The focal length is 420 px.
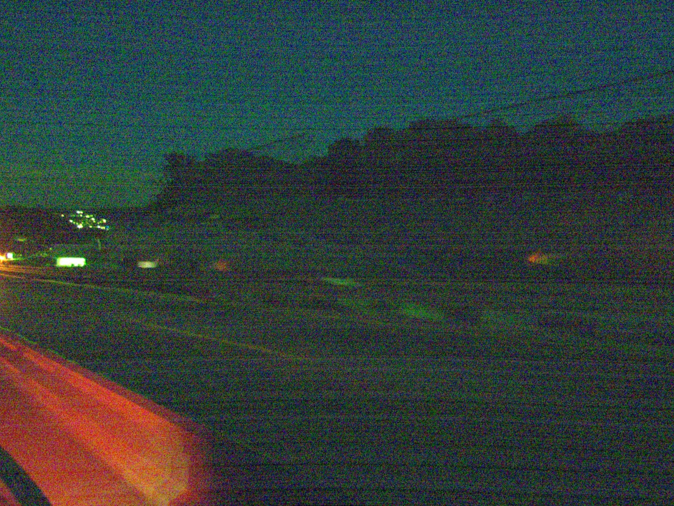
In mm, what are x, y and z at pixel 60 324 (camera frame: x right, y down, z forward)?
(-6413, 1597, 9741)

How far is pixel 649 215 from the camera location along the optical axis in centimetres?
5957

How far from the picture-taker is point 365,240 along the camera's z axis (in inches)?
3130

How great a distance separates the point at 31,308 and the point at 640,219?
70.8 metres

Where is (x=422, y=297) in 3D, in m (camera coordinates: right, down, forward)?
(1.86, 0.93, 9.15)

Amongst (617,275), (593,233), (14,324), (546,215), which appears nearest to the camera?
(14,324)

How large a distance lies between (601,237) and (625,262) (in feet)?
20.8

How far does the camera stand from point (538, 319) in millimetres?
8856

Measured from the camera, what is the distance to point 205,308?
1248 cm

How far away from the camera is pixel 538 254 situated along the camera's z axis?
56777mm

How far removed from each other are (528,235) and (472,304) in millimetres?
60441

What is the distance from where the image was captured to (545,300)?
24.5 feet

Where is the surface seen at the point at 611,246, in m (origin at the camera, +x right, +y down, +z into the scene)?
(35.11, -0.78, 53.84)

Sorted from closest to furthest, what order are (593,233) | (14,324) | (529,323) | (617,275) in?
1. (529,323)
2. (14,324)
3. (617,275)
4. (593,233)

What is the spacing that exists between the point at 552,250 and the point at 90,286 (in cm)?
5441

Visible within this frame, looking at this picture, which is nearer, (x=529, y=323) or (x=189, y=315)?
(x=529, y=323)

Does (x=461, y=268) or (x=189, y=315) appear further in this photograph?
(x=461, y=268)

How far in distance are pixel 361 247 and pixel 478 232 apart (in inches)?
812

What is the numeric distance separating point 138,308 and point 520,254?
183 ft

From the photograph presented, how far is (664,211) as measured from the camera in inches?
2312

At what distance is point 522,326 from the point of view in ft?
26.2

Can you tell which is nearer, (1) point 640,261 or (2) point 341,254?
(1) point 640,261

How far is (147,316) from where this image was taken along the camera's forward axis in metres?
11.0
